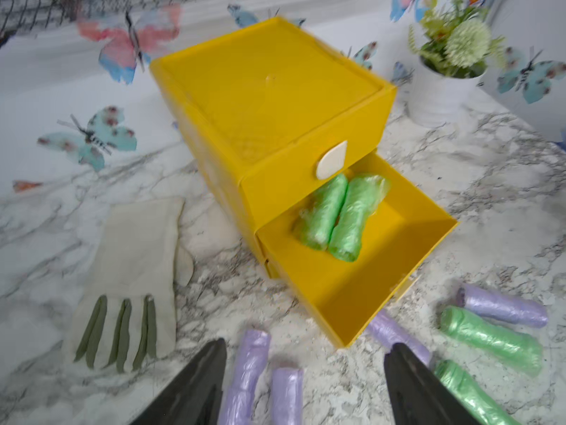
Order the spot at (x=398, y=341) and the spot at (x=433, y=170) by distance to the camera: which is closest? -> The spot at (x=398, y=341).
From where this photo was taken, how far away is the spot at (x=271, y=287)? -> About 37.1 centimeters.
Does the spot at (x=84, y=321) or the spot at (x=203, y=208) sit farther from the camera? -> The spot at (x=203, y=208).
